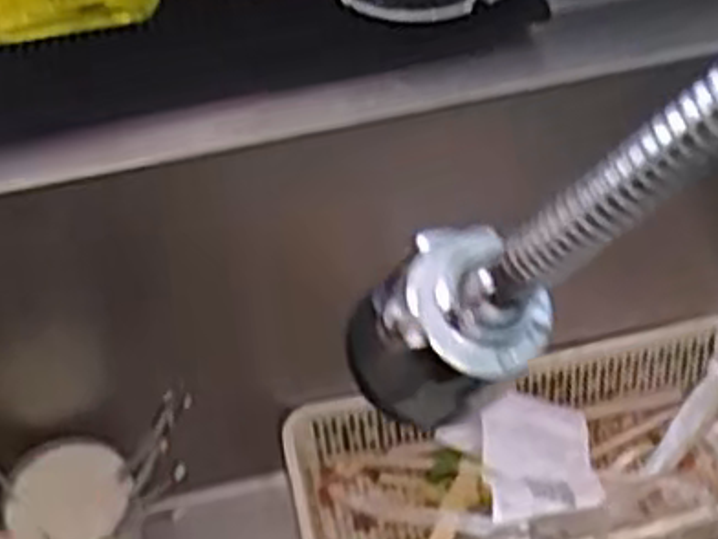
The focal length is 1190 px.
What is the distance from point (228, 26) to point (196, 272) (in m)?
0.13

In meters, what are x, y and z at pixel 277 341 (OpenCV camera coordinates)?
(-0.048, 0.042, 0.702)

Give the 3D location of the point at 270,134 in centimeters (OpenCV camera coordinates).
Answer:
(-4.3, -6.5, 57.6)

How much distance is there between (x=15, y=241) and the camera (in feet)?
1.94

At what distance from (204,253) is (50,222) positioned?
85 millimetres

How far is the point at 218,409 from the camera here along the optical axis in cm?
72.3

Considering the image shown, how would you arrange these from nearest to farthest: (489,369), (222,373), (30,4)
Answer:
(489,369) < (30,4) < (222,373)

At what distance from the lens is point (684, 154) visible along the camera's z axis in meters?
0.27

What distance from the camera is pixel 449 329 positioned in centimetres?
34.7

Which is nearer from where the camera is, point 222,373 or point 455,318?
point 455,318

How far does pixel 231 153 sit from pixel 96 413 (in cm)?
21.8

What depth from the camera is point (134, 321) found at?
664mm

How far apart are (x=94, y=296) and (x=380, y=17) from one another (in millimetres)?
215

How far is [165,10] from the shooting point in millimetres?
603

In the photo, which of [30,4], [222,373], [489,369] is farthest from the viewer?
[222,373]

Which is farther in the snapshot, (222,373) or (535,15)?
(222,373)

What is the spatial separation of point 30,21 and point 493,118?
9.36 inches

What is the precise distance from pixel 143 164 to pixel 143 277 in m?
0.09

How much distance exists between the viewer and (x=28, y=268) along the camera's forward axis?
612mm

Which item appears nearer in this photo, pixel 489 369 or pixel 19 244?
pixel 489 369

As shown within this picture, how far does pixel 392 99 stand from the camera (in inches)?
23.10

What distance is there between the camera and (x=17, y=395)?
27.13 inches

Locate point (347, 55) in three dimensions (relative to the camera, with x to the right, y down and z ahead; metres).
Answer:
(-0.006, -0.107, 0.592)
